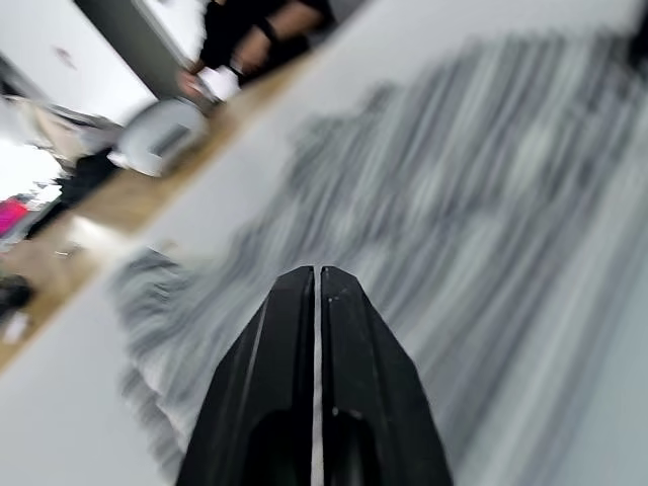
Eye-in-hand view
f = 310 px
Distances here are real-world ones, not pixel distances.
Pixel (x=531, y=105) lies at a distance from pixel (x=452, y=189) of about 7.8 cm.
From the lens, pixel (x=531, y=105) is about 19.3 cm away.
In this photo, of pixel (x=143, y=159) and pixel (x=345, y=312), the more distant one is pixel (x=143, y=159).
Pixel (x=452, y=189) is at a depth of 18.2 cm.
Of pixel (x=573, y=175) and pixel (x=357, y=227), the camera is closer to pixel (x=573, y=175).
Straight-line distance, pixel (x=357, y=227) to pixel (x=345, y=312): 13.9 cm.
